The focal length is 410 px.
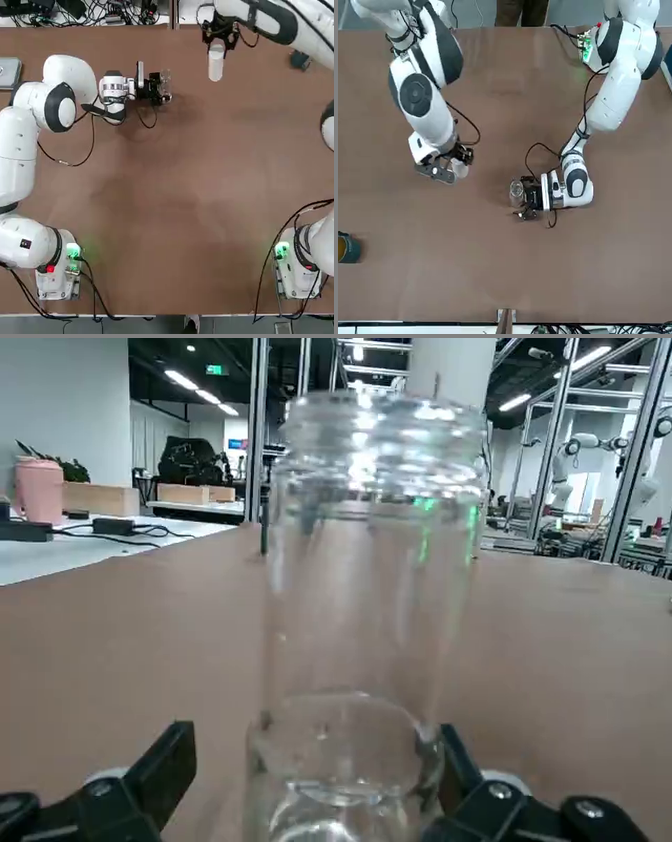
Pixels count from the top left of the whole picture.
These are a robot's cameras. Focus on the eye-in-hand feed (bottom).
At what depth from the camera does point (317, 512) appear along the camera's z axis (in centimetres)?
8.9

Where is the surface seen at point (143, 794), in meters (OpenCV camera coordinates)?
(-0.052, 0.053, 0.108)

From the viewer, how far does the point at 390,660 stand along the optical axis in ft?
0.322

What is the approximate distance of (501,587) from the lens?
0.722 meters

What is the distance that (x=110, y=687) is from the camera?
0.868 feet

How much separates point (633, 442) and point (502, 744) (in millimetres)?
1408

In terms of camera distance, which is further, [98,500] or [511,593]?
[98,500]

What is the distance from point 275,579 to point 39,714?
210mm

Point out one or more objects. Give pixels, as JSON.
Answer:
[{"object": "green sign", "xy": [217, 370]}]

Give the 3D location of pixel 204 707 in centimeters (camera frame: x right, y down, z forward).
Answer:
(-8.3, 6.9, 25.3)

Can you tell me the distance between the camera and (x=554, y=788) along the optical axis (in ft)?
0.684

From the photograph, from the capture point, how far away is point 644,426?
121.8 cm

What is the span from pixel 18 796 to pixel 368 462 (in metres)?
0.113

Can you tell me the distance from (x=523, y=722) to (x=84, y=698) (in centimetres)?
28.2

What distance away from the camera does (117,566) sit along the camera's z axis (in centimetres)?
59.7

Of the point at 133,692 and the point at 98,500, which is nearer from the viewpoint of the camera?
the point at 133,692

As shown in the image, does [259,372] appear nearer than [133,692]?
No

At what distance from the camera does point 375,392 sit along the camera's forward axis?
82 mm
